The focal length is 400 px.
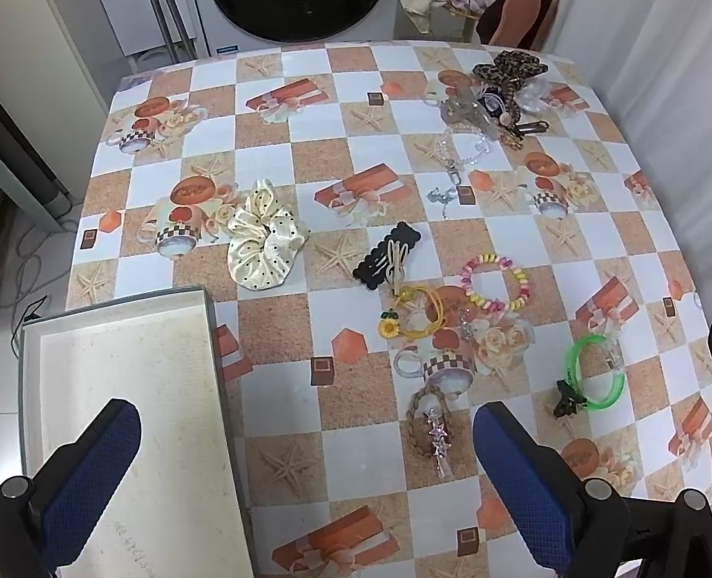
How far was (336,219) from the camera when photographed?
40.3 centimetres

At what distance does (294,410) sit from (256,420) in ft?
0.112

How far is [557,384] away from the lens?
34.5cm

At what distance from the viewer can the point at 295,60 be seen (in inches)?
19.60

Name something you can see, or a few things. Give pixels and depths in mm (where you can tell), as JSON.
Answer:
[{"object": "braided star clip", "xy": [433, 428], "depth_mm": 322}, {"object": "checkered tablecloth", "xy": [365, 493], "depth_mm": 303}, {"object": "yellow flower band", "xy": [413, 316]}, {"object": "black hair clip", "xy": [381, 259], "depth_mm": 383}, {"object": "grey empty tray", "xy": [146, 428]}, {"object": "cream scrunchie", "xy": [265, 242], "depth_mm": 352}]

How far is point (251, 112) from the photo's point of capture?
457 millimetres

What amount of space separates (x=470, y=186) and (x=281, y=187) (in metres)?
0.214

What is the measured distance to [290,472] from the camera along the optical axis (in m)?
0.306

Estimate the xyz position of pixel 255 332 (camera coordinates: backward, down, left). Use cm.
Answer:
(-35.2, 4.0, 9.1)

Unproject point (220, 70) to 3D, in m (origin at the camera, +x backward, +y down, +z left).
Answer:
(-0.485, -0.317, 0.186)

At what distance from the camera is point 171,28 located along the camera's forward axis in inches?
28.51

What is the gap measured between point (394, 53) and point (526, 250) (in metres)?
0.348

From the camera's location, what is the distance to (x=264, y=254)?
35.2cm

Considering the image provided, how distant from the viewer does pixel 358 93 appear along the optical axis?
1.575 feet

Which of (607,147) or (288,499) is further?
(607,147)

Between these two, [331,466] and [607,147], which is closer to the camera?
[331,466]

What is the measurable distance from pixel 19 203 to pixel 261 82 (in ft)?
2.940

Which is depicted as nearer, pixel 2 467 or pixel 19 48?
pixel 19 48
